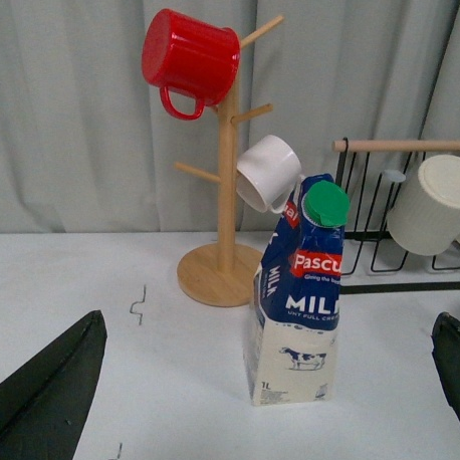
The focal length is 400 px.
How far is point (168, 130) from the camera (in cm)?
50.8
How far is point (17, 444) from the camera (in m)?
0.066
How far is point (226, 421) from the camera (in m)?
0.360
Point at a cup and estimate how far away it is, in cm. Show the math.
Location: (190, 54)
Edges: (171, 115), (201, 21)
Apparent size = √((201 - 171)² + (115 - 21)²) = 99 px
Actual size ≈ 8.4 cm
Distance from the camera = focal length · actual size / apparent size = 400 · 8.4 / 99 = 33.9 cm
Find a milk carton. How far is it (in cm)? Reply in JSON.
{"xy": [290, 337], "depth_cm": 31.2}
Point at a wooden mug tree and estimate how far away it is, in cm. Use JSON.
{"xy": [217, 272], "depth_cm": 52.1}
